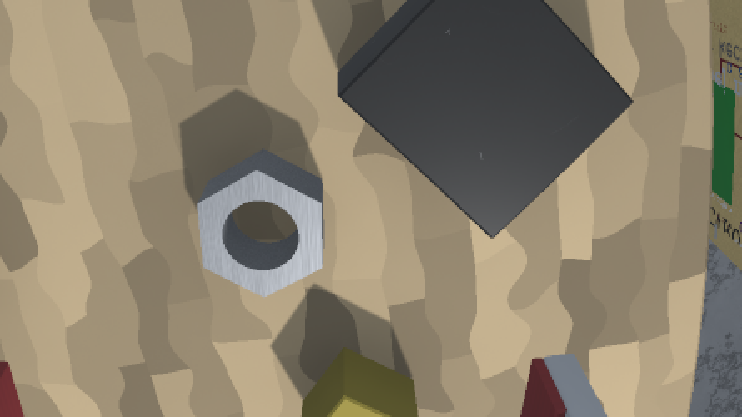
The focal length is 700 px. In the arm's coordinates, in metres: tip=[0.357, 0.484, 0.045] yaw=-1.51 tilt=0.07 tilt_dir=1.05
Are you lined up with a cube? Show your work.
Cube: pixel (359, 416)
Going straight down, the gripper lands at: (303, 162)
Offset right in the image ≈ 0.020 m
Offset up in the image ≈ -0.080 m
Image right, in the arm's axes = (cos(yaw), sin(yaw)) = (cos(-1.51), sin(-1.51)) = (0.061, -0.998)
Image up, in the arm's axes = (-sin(yaw), cos(yaw)) = (0.998, 0.061)
Move = offset right × image right + offset up × image up = 0.020 × (0.061, -0.998) + (-0.080) × (0.998, 0.061) = (-0.079, -0.025) m
Target = tip + move = (0.357, 0.484) + (-0.079, -0.025) = (0.278, 0.459) m
Length of the move = √((-0.079)² + (-0.025)²) = 0.083 m
Lined up (within 0.02 m)? 0.083 ≥ 0.02, so no
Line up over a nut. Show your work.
Nut: pixel (247, 252)
Going straight down, the gripper lands at: (303, 162)
Offset right in the image ≈ -0.018 m
Offset up in the image ≈ -0.028 m
Image right, in the arm's axes = (cos(yaw), sin(yaw)) = (cos(-1.51), sin(-1.51)) = (0.061, -0.998)
Image up, in the arm's axes = (-sin(yaw), cos(yaw)) = (0.998, 0.061)
Move = offset right × image right + offset up × image up = -0.018 × (0.061, -0.998) + (-0.028) × (0.998, 0.061) = (-0.029, 0.016) m
Target = tip + move = (0.357, 0.484) + (-0.029, 0.016) = (0.328, 0.500) m
Length of the move = √((-0.029)² + 0.016²) = 0.033 m
Lined up before the move (within 0.02 m)? 0.033 ≥ 0.02, so no
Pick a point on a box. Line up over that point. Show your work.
Box: pixel (482, 87)
Going straight down, the gripper lands at: (303, 162)
Offset right in the image ≈ 0.052 m
Offset up in the image ≈ 0.033 m
Image right, in the arm's axes = (cos(yaw), sin(yaw)) = (cos(-1.51), sin(-1.51)) = (0.061, -0.998)
Image up, in the arm's axes = (-sin(yaw), cos(yaw)) = (0.998, 0.061)
Move = offset right × image right + offset up × image up = 0.052 × (0.061, -0.998) + 0.033 × (0.998, 0.061) = (0.036, -0.050) m
Target = tip + move = (0.357, 0.484) + (0.036, -0.050) = (0.393, 0.434) m
Length of the move = √(0.036² + (-0.050)²) = 0.062 m
Lined up before the move (within 0.02 m)? 0.062 ≥ 0.02, so no
